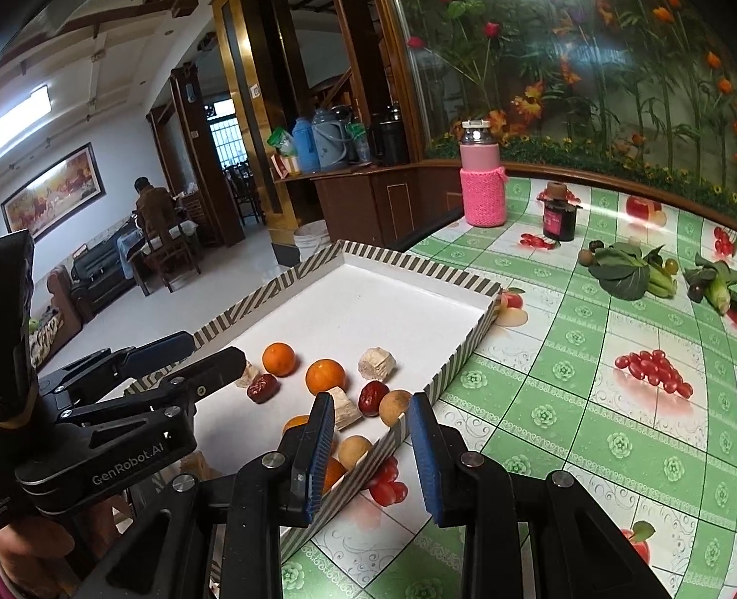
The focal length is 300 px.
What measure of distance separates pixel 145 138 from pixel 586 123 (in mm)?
5193

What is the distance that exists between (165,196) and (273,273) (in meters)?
1.533

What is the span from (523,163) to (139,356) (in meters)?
1.375

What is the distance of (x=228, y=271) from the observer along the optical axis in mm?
2693

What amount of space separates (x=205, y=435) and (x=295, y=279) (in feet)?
0.688

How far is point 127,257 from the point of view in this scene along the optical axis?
259.3 cm

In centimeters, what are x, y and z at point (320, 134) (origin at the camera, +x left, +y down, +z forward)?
(24.8, -88.2, 142.4)

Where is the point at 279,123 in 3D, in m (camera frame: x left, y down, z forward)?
(0.604, -1.220, 1.769)

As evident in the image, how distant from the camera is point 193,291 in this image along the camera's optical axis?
2.495m

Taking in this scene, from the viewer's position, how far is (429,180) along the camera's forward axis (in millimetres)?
1395

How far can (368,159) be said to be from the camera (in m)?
1.535

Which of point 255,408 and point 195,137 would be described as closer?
point 255,408

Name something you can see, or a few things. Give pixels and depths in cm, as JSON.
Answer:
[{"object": "green patterned tablecloth", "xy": [585, 370], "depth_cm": 20.8}, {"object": "seated person", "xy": [150, 208], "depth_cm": 231.3}]

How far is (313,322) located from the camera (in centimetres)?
32.2

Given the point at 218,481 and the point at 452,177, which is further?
the point at 452,177

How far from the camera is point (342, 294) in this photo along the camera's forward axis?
0.358 meters

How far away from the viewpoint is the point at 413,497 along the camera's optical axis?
0.522ft
